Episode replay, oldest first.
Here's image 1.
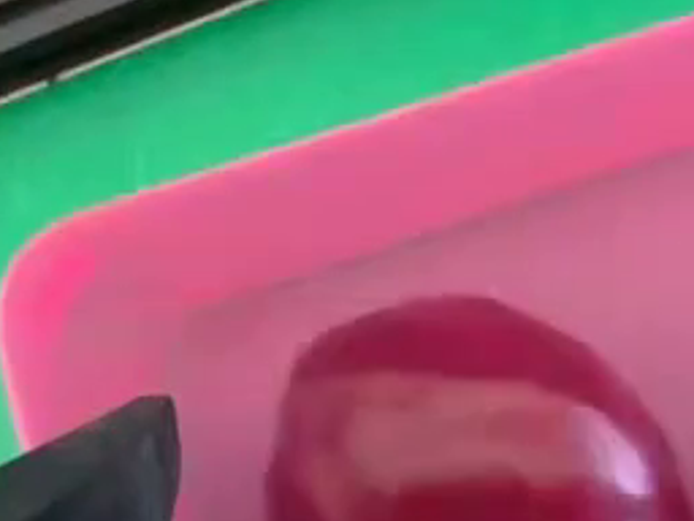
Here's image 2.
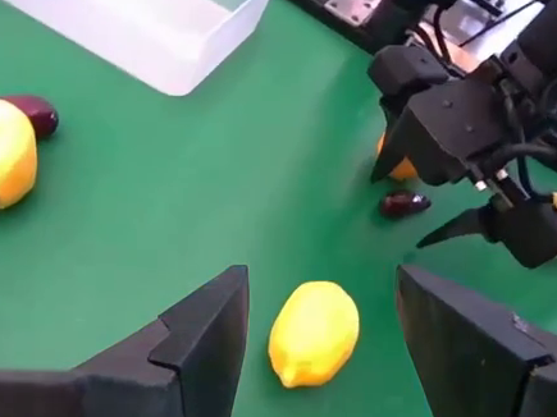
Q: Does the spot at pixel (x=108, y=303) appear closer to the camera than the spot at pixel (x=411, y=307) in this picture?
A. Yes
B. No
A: B
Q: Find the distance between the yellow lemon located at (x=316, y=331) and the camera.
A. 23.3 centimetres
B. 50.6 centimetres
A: A
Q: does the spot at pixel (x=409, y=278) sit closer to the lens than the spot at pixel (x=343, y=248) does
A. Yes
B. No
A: A
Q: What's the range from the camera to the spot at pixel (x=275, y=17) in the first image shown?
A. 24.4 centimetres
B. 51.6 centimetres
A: A
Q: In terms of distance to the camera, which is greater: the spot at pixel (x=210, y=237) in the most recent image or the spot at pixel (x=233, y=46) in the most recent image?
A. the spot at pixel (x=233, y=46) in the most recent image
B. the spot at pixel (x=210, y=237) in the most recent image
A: A
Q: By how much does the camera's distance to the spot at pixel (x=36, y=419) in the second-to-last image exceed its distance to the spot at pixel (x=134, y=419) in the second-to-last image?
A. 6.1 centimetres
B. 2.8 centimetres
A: A
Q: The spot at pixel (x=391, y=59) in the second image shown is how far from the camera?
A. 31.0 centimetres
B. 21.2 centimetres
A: A
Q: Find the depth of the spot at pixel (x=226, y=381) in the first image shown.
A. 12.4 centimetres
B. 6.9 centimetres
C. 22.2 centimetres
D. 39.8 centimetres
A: C
